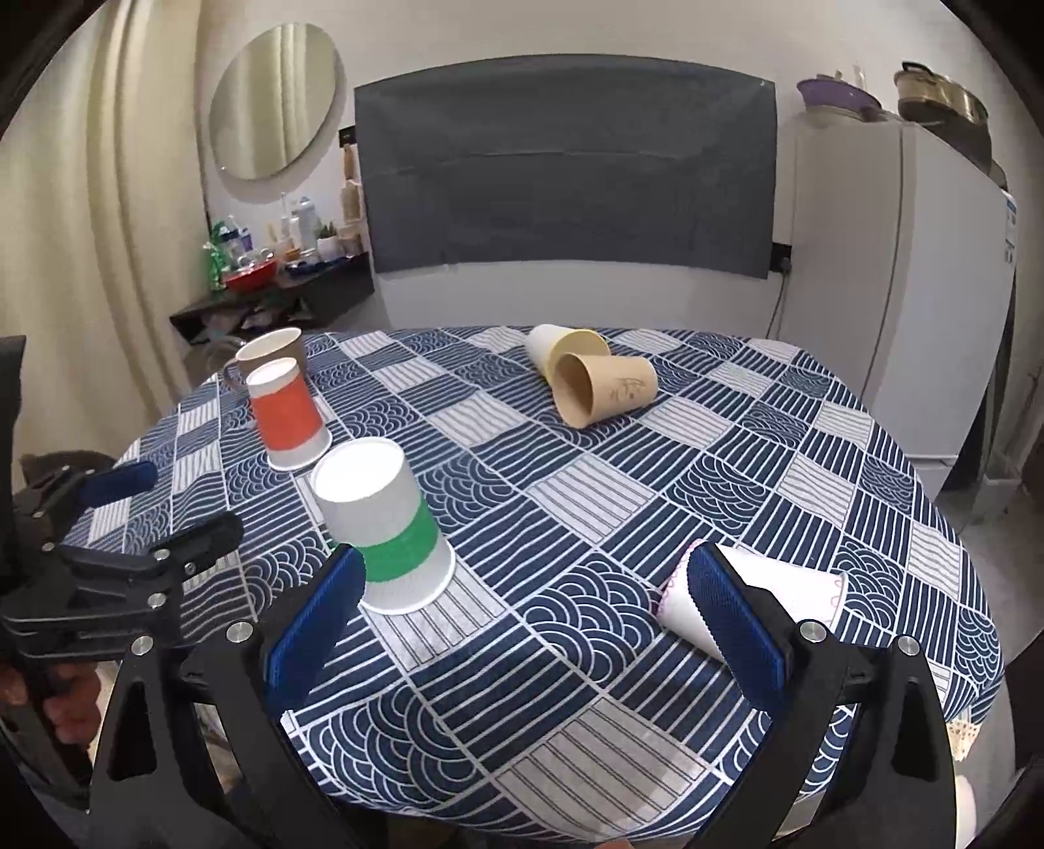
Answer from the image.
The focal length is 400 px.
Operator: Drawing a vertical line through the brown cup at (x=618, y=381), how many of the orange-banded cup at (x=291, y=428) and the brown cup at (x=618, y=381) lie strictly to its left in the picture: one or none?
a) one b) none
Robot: a
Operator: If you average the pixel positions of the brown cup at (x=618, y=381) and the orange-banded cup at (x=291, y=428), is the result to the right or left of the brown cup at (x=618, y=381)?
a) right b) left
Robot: b
